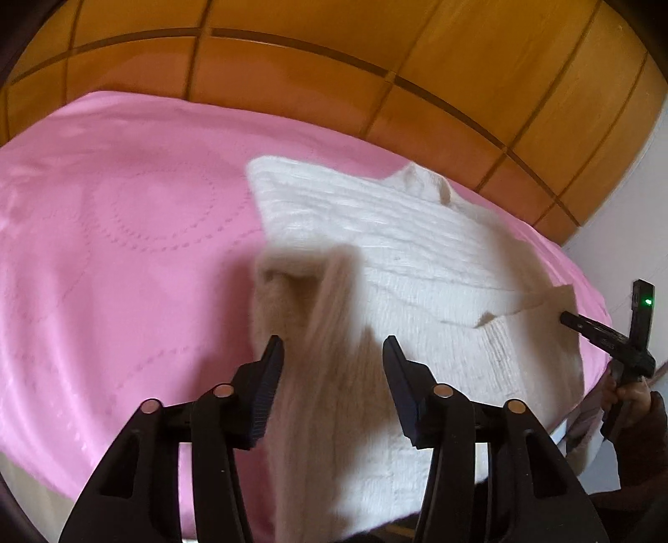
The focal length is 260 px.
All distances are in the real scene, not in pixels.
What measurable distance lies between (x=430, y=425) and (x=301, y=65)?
1.763 feet

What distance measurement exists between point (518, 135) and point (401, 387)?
0.734 m

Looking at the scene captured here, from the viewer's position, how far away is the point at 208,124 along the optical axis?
311mm

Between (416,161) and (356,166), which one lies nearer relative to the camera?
(356,166)

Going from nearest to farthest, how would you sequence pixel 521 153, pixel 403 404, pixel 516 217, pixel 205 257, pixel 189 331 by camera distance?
pixel 403 404 < pixel 189 331 < pixel 205 257 < pixel 521 153 < pixel 516 217

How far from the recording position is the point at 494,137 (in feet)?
1.587

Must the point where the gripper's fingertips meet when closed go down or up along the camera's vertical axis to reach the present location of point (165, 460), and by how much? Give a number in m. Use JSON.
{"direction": "down", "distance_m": 0.019}

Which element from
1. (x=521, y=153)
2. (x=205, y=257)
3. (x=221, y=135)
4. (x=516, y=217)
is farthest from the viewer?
(x=516, y=217)

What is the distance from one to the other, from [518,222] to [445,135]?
0.419 m

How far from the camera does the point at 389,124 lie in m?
0.475

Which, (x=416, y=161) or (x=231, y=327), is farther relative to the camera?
(x=416, y=161)

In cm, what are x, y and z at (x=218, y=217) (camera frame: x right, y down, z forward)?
(-9.6, -5.1, 20.5)

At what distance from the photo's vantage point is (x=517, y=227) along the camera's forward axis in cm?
62.2

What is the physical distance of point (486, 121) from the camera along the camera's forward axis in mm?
452

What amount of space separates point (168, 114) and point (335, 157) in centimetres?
29.2

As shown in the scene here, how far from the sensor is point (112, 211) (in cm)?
16.1

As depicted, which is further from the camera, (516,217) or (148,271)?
(516,217)

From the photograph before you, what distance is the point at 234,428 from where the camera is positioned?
0.062 meters

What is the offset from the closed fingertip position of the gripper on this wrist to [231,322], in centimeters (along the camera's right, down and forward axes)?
(-6.4, -0.5, 2.9)

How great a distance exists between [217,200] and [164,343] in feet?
0.458

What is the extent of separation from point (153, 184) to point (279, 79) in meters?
0.345

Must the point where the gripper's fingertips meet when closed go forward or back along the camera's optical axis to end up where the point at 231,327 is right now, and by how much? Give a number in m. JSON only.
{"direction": "forward", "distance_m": 0.027}

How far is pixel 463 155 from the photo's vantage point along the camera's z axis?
53.4cm

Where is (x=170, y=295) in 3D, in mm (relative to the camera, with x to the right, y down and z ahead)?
(-108, 12, 152)

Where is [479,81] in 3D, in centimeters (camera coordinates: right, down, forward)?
(32.7, -42.9, 37.0)

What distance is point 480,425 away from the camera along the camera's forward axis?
6.3 centimetres

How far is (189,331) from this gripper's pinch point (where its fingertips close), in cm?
9.0
